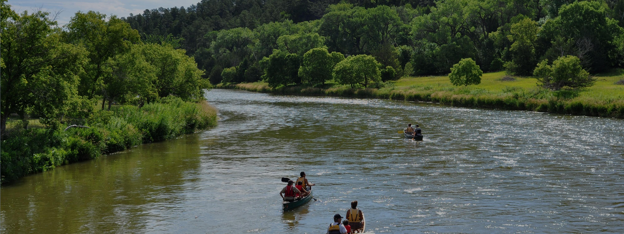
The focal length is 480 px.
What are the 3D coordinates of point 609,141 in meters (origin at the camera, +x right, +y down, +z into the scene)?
(23.86, 1.96, 38.28)

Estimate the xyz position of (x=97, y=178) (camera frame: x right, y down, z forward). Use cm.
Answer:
(-1257, 357, 2795)

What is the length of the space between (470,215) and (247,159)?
1776cm

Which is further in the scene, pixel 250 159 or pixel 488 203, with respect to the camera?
pixel 250 159

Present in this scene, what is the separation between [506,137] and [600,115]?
19914 millimetres

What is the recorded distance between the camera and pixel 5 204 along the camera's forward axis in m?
22.4

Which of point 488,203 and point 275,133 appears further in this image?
point 275,133

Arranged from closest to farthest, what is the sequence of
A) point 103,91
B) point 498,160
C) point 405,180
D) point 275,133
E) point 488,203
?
point 488,203 < point 405,180 < point 498,160 < point 103,91 < point 275,133

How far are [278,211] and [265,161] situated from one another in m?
11.7

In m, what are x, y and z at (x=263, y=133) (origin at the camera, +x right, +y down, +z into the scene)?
(-4.87, 1.70, 48.31)

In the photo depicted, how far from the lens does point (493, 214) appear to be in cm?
2067

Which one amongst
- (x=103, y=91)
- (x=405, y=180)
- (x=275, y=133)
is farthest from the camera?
(x=275, y=133)

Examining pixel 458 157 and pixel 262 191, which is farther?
pixel 458 157

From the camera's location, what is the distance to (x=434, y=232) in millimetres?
18531

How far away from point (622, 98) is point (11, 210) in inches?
2343

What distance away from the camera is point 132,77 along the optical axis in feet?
141

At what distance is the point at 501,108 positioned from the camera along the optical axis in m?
67.1

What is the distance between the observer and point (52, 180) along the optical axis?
89.2 ft

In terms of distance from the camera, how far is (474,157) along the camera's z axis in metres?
33.7

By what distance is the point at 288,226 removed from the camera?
773 inches

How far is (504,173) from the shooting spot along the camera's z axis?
1121 inches

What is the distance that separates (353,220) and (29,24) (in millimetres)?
22510

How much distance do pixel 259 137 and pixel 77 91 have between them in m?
18.5
